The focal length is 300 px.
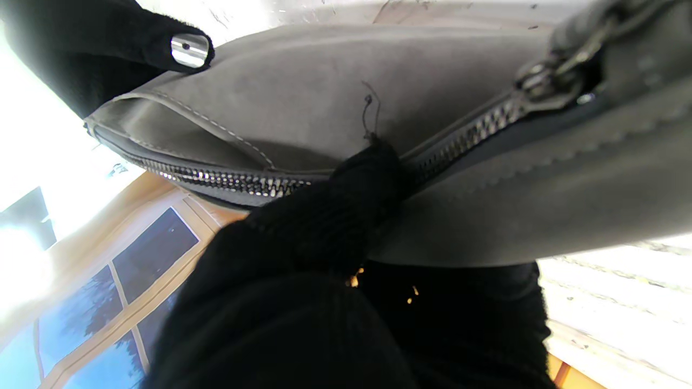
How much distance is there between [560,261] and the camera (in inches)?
11.15

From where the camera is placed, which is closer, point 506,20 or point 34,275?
point 506,20

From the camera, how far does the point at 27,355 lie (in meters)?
0.713

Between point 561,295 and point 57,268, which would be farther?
point 57,268

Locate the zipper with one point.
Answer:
[227, 180]

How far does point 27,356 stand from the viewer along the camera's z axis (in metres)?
0.707

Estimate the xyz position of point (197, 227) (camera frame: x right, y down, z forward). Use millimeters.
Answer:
(-410, 84, 823)

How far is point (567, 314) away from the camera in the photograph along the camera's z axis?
0.344m

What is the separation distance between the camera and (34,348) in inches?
28.45

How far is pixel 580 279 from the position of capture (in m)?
0.281

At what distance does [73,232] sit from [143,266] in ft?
1.505

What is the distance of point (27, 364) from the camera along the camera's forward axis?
2.266ft

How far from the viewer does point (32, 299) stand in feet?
2.795

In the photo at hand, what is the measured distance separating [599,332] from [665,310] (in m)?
0.107

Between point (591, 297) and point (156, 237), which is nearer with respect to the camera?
point (591, 297)

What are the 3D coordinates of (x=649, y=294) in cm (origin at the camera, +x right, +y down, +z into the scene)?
(25.0, 7.9, 23.7)

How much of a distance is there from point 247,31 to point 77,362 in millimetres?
806

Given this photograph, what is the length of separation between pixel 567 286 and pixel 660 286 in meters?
0.085
